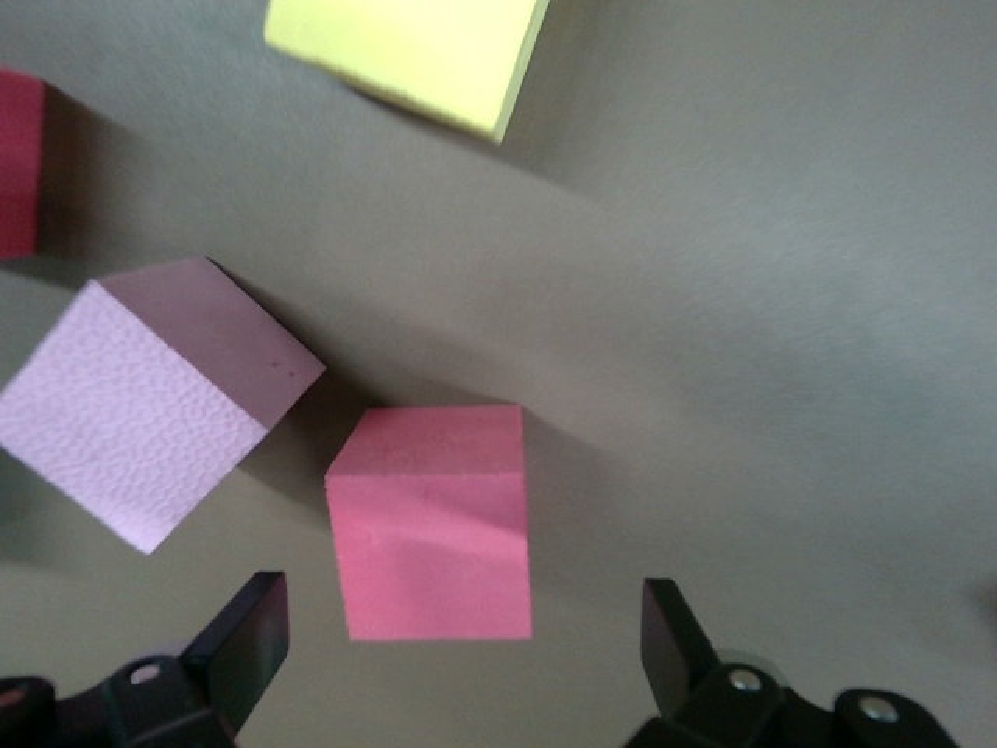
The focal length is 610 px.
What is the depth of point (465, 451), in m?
0.194
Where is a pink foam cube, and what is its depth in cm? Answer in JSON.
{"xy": [424, 483], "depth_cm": 17.8}
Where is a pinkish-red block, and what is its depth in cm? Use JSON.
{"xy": [22, 203], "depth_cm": 20.8}
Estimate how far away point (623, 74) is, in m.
0.197
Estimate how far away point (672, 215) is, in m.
0.210
